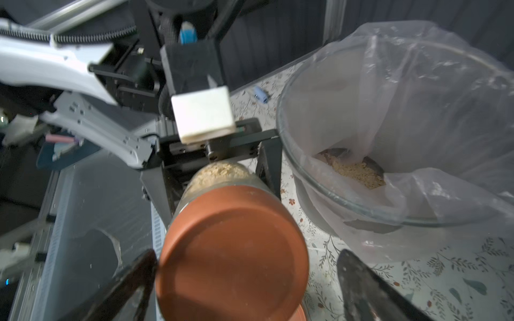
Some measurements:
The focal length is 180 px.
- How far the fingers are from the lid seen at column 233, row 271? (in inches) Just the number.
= 0.4
